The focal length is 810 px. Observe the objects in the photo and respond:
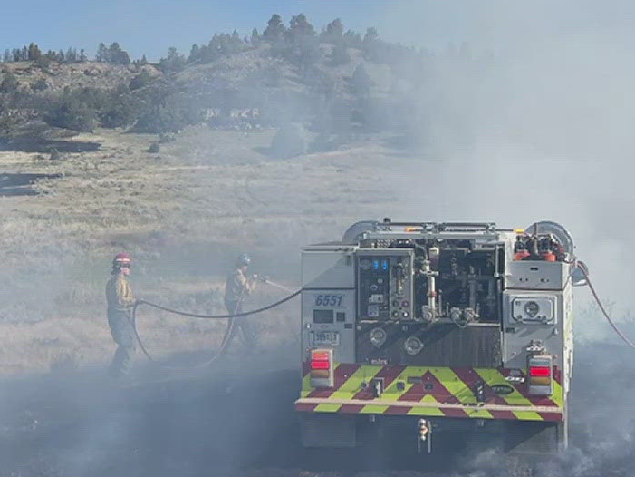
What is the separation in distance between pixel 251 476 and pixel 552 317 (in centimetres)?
318

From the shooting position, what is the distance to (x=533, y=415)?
299 inches

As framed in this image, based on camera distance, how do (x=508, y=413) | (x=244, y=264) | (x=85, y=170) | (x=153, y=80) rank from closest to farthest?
(x=508, y=413)
(x=244, y=264)
(x=85, y=170)
(x=153, y=80)

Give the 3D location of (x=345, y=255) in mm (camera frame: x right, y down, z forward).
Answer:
(282, 150, 7995)

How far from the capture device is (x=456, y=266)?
8.18 metres

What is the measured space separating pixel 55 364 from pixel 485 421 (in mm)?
6657

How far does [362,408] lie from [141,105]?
18.3 meters

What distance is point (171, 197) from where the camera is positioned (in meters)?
20.3

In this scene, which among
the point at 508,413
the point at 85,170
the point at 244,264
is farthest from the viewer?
the point at 85,170

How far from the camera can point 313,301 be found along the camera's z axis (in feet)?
26.7

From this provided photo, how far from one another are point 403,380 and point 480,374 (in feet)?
2.42

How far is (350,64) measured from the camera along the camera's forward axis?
88.2 ft

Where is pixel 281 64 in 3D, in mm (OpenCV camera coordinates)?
(-1156, -5630, 25990)

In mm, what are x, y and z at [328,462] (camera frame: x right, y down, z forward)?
(116, 2141, 8103)

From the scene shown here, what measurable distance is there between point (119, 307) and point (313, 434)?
13.4 ft

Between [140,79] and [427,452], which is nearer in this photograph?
[427,452]

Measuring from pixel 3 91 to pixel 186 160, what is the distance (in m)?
7.29

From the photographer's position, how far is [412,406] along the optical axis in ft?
25.7

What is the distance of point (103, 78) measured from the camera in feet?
89.9

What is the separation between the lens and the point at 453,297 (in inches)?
324

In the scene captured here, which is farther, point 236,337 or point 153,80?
point 153,80

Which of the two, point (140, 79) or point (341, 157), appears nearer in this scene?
point (341, 157)

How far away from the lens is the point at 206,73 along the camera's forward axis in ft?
83.0
